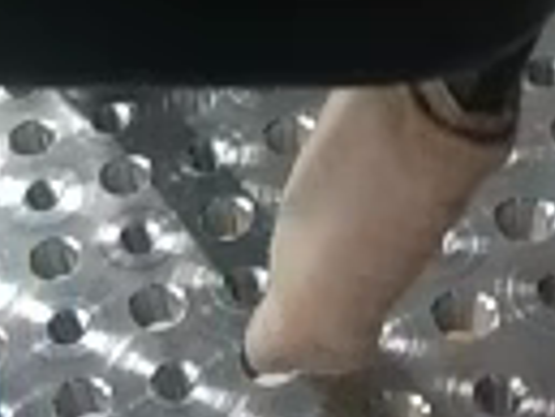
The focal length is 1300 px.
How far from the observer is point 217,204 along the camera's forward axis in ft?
0.70

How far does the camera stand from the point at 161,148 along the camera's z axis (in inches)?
8.73

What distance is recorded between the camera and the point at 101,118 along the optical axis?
0.745 feet

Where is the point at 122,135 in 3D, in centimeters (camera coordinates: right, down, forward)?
(-2.6, -1.3, 22.4)

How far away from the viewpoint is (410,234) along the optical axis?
0.14 metres

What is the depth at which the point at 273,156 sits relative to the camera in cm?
21.8

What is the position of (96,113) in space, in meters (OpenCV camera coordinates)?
(-0.031, -0.017, 0.227)

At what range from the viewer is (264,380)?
192 millimetres

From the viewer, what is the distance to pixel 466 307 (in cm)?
19.7

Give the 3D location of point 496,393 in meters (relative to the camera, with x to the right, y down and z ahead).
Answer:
(0.029, 0.025, 0.187)

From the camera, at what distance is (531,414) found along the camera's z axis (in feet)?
0.60

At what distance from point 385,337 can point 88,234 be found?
5.1cm

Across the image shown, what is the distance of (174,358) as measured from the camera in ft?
0.64
